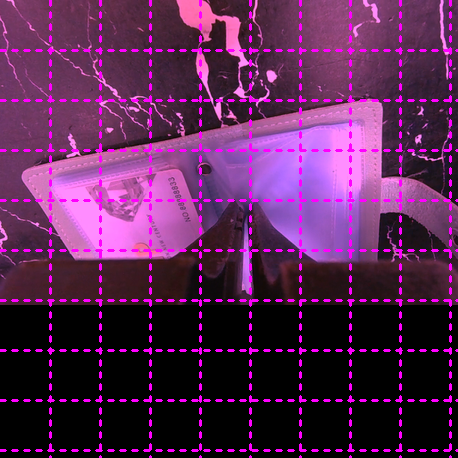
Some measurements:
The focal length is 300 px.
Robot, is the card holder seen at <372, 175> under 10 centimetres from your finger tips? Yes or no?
Yes
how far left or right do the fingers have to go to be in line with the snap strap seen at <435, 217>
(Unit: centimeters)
Roughly 8.6 centimetres to the right.
